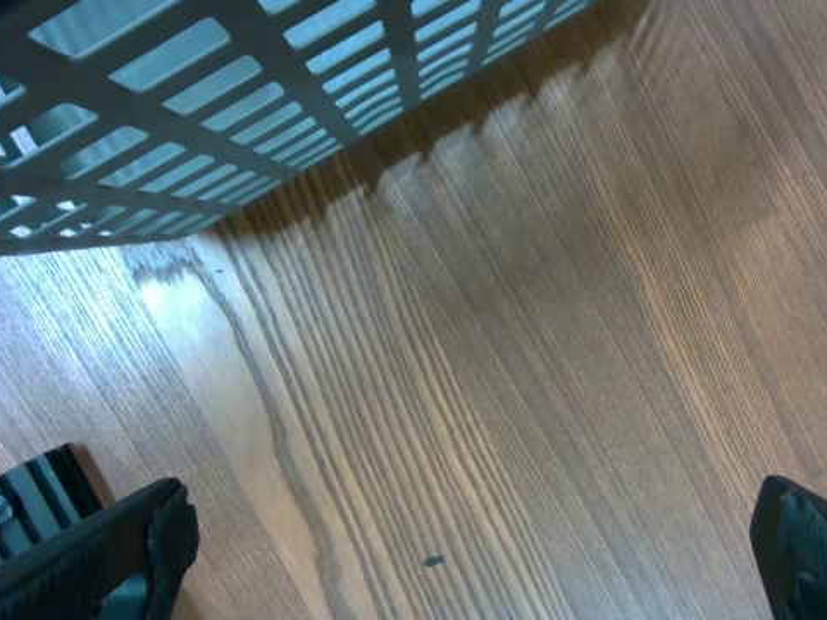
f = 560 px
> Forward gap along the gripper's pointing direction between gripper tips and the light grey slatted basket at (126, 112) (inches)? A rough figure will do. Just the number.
3
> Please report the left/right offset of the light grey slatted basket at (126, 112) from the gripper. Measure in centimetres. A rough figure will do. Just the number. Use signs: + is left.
9
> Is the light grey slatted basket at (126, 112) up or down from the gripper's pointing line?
up
